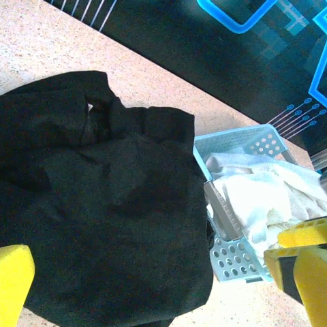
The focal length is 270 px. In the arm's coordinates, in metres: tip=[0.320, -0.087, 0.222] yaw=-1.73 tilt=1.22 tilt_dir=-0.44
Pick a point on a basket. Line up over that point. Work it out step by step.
Basket: pixel (237, 259)
Where the gripper would land: (41, 310)
Gap right in the picture ≈ 0.227 m
Gap up in the picture ≈ 0.079 m
Picture right, in the arm's axes = (cos(yaw), sin(yaw)) = (cos(-1.73), sin(-1.73)) = (-0.159, -0.987)
Picture up, in the arm's axes = (-sin(yaw), cos(yaw)) = (0.987, -0.159)
Move = gap right × picture right + gap up × picture up = 0.227 × (-0.159, -0.987) + 0.079 × (0.987, -0.159) = (0.042, -0.237) m
Target = tip + move = (0.320, -0.087) + (0.042, -0.237) = (0.362, -0.324) m
Distance to move = √(0.042² + (-0.237)²) = 0.241 m
Lined up before the move (within 0.02 m)? 0.241 ≥ 0.02, so no
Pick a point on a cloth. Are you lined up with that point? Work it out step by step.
Cloth: pixel (268, 197)
Where the gripper would land: (41, 310)
Gap right in the picture ≈ 0.218 m
Gap up in the picture ≈ 0.135 m
Picture right, in the arm's axes = (cos(yaw), sin(yaw)) = (cos(-1.73), sin(-1.73)) = (-0.159, -0.987)
Picture up, in the arm's axes = (-sin(yaw), cos(yaw)) = (0.987, -0.159)
Move = gap right × picture right + gap up × picture up = 0.218 × (-0.159, -0.987) + 0.135 × (0.987, -0.159) = (0.099, -0.237) m
Target = tip + move = (0.320, -0.087) + (0.099, -0.237) = (0.419, -0.324) m
Distance to move = √(0.099² + (-0.237)²) = 0.257 m
Lined up (within 0.02 m)? 0.257 ≥ 0.02, so no
